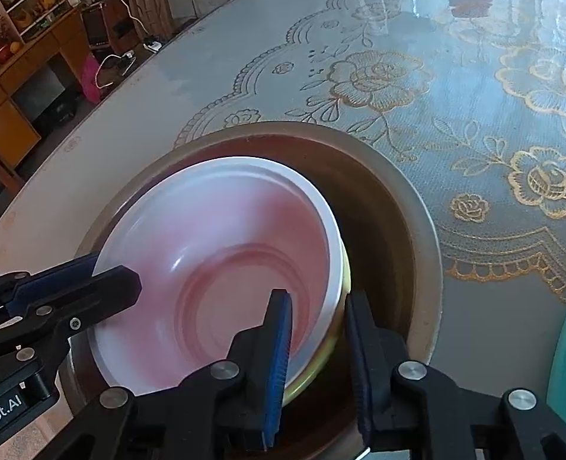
How far apart, point to point, are the yellow bowl at [315, 362] and point [211, 5]? -> 1770 mm.
How far apart, point to point, are point [66, 147] and point [524, 124]? -> 462 mm.
How far apart, point to point, are point [105, 115] and point [61, 155]? -> 71 mm.
How far apart, point to point, are point [31, 204] and point [530, 335]? -> 446 mm.
How do the yellow bowl at [315, 362] and point [530, 335] compare, which is closer to the camera? -> The yellow bowl at [315, 362].
What is the distance between the camera and point [524, 124]? -> 200 mm.
